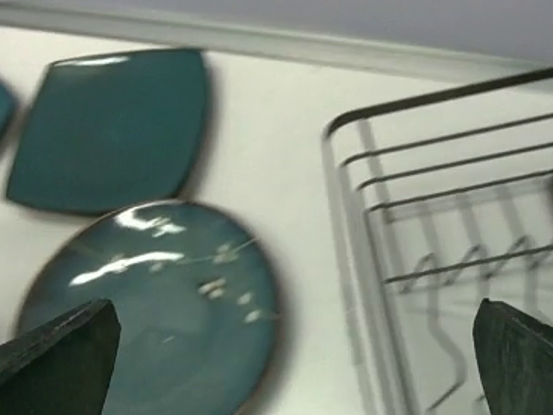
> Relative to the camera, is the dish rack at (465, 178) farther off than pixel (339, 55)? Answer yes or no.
no
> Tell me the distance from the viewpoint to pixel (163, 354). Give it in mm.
443 mm
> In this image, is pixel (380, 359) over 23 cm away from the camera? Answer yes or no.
yes
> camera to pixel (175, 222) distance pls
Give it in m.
0.490 m
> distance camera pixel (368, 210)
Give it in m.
0.477 m
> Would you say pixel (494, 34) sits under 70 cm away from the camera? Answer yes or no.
yes
